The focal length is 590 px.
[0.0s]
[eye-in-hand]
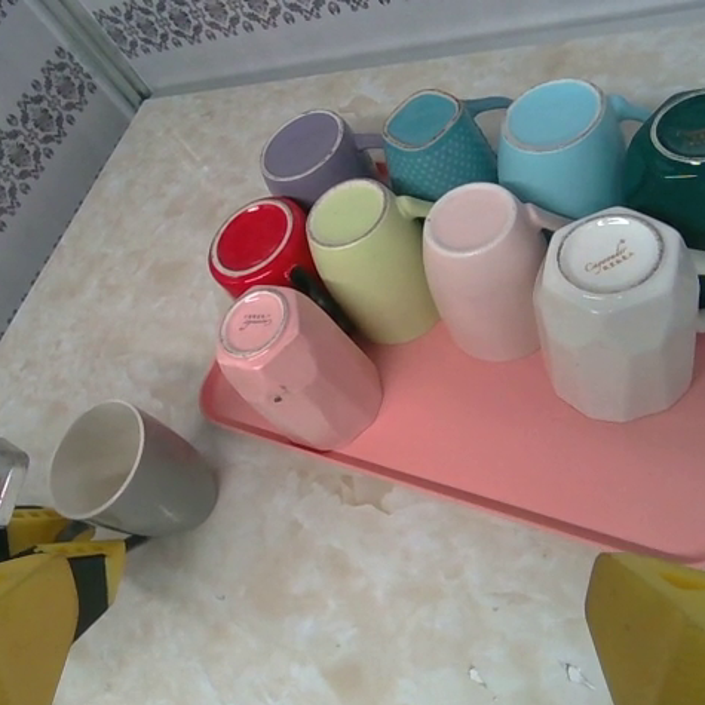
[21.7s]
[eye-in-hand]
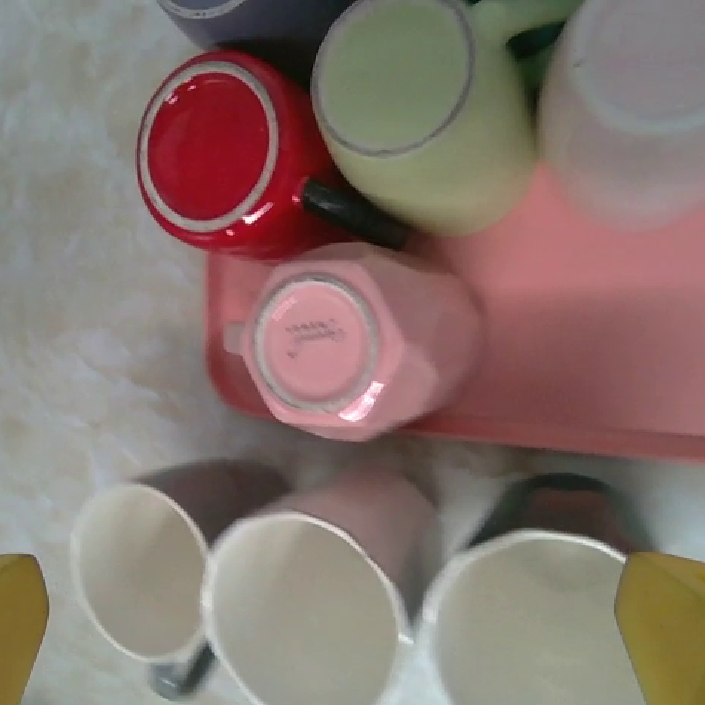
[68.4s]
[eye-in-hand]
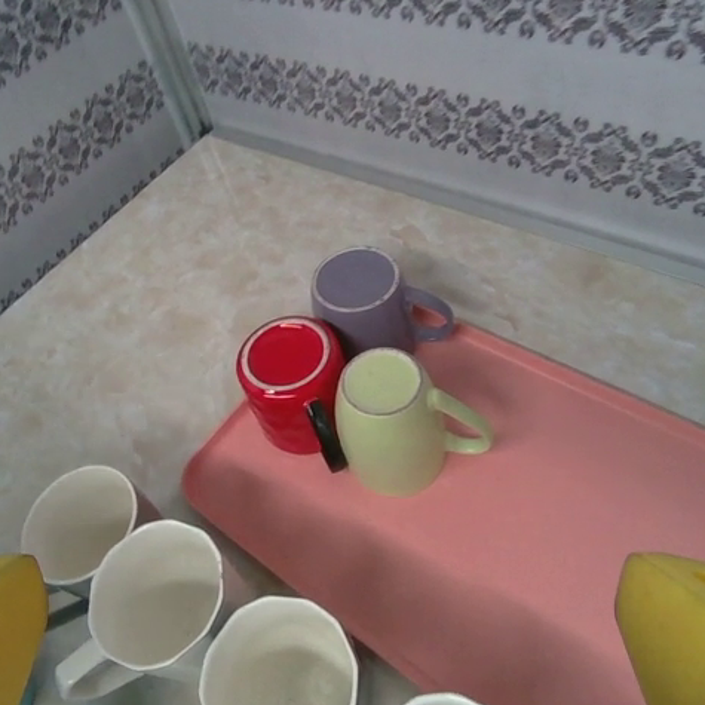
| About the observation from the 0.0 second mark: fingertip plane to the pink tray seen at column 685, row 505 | 17.6 cm. |
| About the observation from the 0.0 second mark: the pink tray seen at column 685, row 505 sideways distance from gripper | 19.1 cm to the right. |
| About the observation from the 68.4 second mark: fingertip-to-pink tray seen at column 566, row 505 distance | 38.6 cm. |
